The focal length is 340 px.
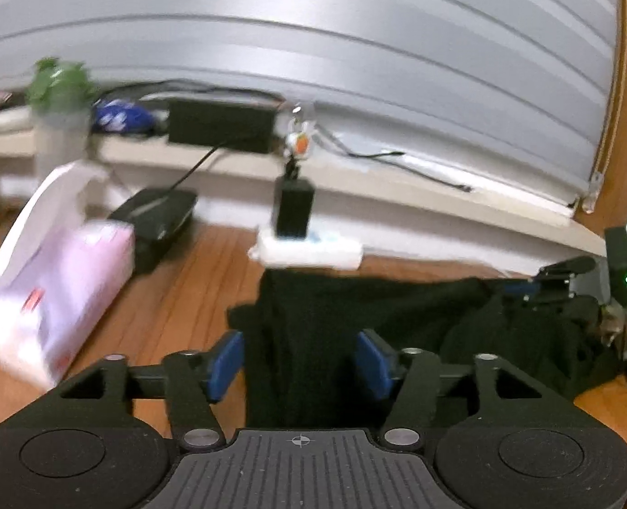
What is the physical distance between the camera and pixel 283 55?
0.426 m

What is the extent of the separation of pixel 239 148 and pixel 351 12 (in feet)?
0.874

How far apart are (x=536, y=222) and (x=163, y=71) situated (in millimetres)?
609

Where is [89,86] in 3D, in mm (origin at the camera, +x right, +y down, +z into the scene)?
(-250, -190, 290)

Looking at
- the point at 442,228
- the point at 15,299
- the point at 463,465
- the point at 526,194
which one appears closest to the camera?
the point at 463,465

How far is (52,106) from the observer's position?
0.263m

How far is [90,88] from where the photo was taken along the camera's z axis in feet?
0.958

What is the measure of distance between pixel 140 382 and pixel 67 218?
0.695ft

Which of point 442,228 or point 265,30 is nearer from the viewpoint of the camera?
point 265,30

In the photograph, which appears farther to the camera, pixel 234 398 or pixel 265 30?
pixel 265 30

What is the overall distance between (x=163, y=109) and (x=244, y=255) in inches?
8.80

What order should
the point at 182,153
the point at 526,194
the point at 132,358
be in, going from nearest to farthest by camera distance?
the point at 132,358
the point at 182,153
the point at 526,194

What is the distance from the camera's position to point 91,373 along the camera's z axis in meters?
0.081

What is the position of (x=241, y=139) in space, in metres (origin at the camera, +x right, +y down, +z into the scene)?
(-0.083, -0.135, 0.380)

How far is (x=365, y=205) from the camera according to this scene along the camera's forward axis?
470 millimetres

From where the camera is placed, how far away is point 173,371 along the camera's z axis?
8.7 cm

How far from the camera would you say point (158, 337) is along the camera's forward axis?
252 mm

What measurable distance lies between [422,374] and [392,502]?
0.160 ft

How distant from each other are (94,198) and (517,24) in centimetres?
73.9

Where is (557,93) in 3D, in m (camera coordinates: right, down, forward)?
(0.452, -0.296, 0.462)

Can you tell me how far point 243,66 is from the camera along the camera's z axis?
428 millimetres

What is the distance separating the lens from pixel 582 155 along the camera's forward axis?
517 millimetres
